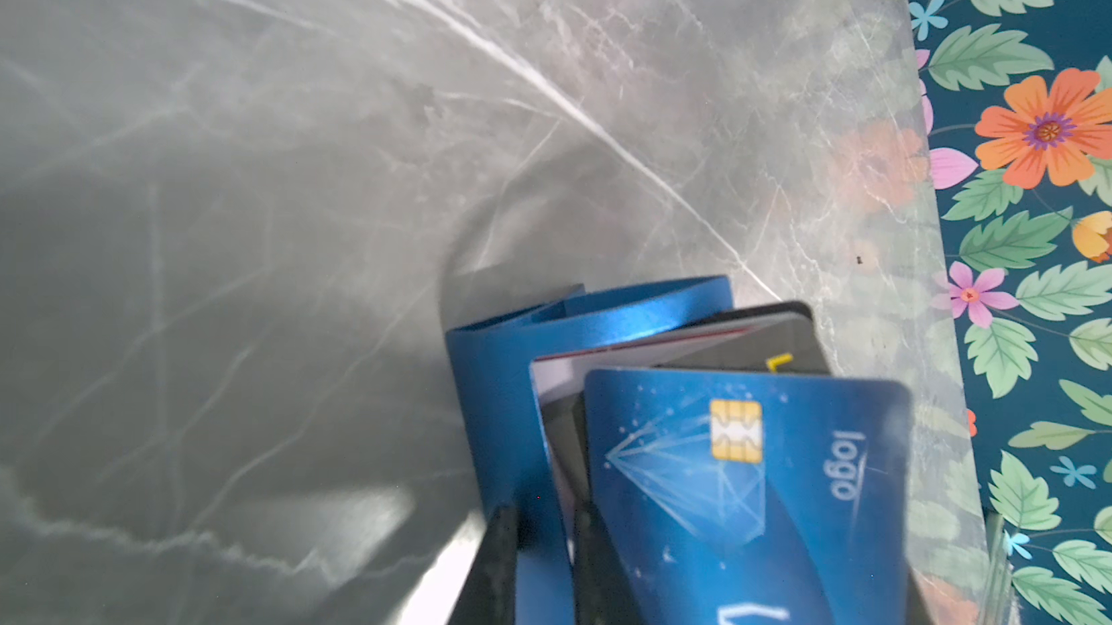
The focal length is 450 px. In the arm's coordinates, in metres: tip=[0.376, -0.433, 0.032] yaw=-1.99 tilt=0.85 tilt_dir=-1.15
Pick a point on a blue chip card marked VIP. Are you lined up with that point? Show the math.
Blue chip card marked VIP: at (732, 494)
Spot straight below the gripper: (547, 532)
Error right in the picture ≈ 0.011 m
Error up in the picture ≈ 0.014 m
Picture right, in the arm's axes = (cos(yaw), sin(yaw)) = (cos(-1.99), sin(-1.99)) = (-0.407, -0.913)
Picture up, in the arm's axes = (-sin(yaw), cos(yaw)) = (0.913, -0.407)
Move = error right * picture right + error up * picture up = 0.011 * (-0.407, -0.913) + 0.014 * (0.913, -0.407) = (0.008, -0.016) m
Goal = tip + move = (0.376, -0.433) + (0.008, -0.016) = (0.384, -0.449) m
Distance to move = sqrt(0.008^2 + (-0.016)^2) = 0.018 m
Lined up (within 0.02 m)? 0.018 < 0.02, so yes
